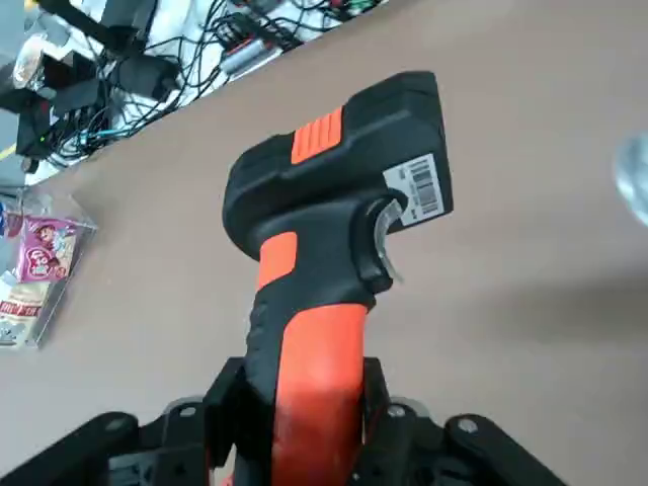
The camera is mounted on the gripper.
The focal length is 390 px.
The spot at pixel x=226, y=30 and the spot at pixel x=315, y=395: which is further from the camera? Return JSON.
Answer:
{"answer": "spot at pixel x=226, y=30"}
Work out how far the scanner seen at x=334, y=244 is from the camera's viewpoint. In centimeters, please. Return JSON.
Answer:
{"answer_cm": 13.6}
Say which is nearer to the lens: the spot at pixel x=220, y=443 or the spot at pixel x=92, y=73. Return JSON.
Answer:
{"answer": "spot at pixel x=220, y=443"}
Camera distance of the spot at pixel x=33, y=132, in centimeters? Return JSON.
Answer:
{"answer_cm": 108.1}
